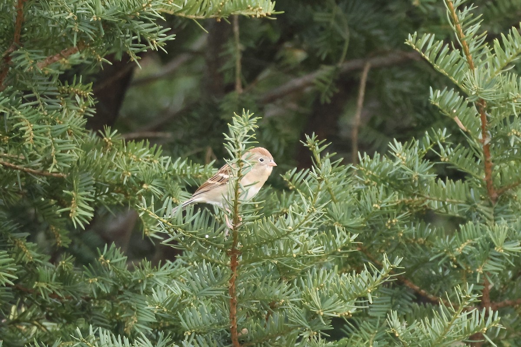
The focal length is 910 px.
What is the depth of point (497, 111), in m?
0.832
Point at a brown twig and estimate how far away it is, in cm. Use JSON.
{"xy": [341, 68], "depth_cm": 125.3}
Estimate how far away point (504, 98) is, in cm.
81.4
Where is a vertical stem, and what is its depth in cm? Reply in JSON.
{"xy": [358, 114], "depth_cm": 123.0}
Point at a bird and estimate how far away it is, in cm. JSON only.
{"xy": [223, 180], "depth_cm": 98.3}
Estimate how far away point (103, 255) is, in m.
0.848
